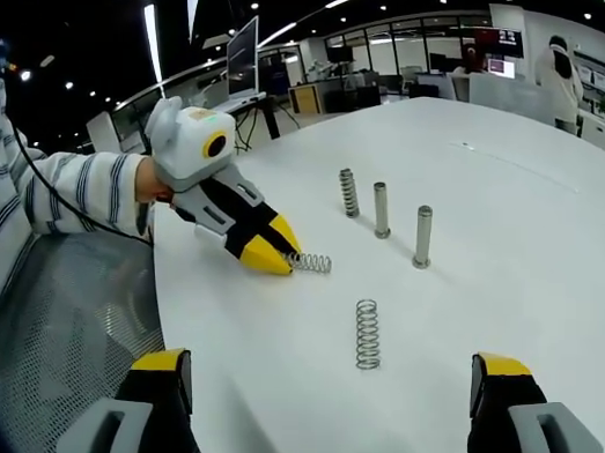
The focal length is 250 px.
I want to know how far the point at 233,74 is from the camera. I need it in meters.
That's 0.728 meters.

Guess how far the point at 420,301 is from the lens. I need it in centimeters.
Estimated at 17.3 centimeters.

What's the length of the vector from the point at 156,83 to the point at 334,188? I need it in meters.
roughly 6.550 meters

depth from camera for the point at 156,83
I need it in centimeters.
I'd say 448.6 centimeters.

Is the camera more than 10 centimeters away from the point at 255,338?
Yes

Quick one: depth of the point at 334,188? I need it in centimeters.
It's 35.8 centimeters away.

